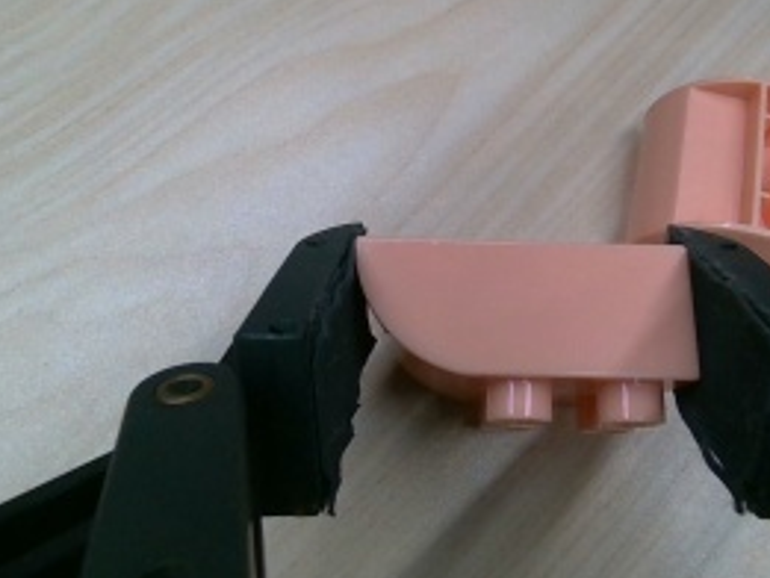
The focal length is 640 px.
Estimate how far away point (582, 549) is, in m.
0.11
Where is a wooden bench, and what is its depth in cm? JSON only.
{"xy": [131, 69], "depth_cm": 13.9}
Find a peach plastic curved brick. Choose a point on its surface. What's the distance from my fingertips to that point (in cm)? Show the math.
Where the fingertips would meet: pixel (518, 281), depth ≈ 11.2 cm
Peach plastic curved brick: pixel (529, 314), depth ≈ 7.9 cm
Forward = object depth − fingertip depth = 7.9 − 11.2 = -3.3 cm
Right of the fingertips ≈ -0.2 cm
Down from the fingertips ≈ 0.2 cm
Straight-line distance = √(forward² + right² + down²) = √((-3.3)² + (-0.2)² + 0.2²) = 3.3 cm
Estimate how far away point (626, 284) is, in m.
0.08
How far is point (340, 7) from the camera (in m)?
0.15
